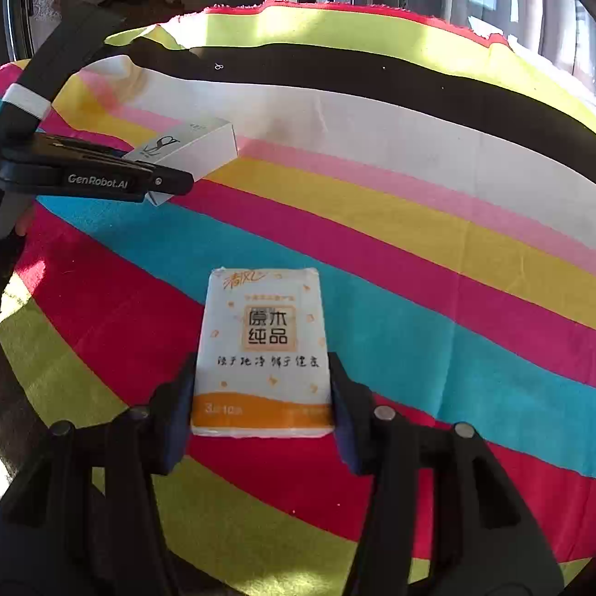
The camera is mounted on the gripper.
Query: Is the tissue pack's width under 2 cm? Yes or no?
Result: No
